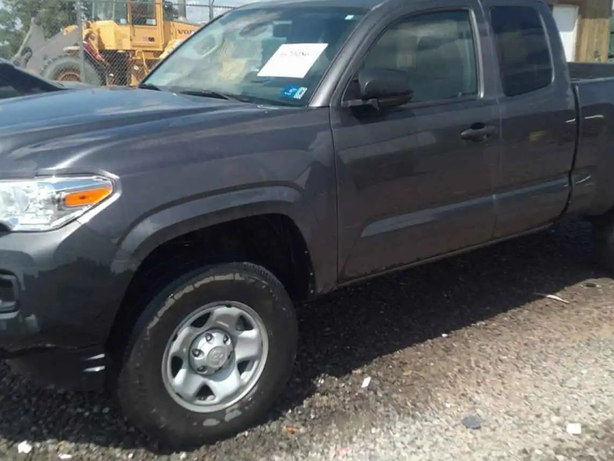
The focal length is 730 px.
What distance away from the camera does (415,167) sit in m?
3.75

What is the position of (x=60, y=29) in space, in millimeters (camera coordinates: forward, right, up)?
(16526, -5616, 4575)

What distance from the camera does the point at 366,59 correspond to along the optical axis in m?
3.67

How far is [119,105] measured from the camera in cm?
354

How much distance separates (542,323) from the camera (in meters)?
4.66

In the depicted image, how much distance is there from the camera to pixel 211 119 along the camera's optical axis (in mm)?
3201

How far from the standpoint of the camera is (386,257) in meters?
3.76

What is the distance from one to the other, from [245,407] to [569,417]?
1579 mm

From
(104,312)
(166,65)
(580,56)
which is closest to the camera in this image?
(104,312)

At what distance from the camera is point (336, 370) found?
398 cm

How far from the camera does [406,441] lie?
11.0 feet

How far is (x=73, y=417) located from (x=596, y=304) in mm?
3448

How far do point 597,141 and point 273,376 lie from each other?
108 inches

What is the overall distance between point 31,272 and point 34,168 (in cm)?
40

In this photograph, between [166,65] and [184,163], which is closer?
[184,163]

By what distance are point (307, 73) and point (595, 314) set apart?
2597mm

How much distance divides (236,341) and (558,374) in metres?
1.85

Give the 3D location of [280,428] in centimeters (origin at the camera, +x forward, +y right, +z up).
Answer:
(343, -12, -93)

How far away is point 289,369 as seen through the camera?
3.42 meters

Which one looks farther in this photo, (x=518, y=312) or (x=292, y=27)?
(x=518, y=312)

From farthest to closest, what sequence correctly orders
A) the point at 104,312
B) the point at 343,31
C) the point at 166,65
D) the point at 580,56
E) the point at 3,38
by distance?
1. the point at 580,56
2. the point at 3,38
3. the point at 166,65
4. the point at 343,31
5. the point at 104,312

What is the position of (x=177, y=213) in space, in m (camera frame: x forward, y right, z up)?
(2.91, -0.52, 0.07)

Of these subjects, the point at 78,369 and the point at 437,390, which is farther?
the point at 437,390
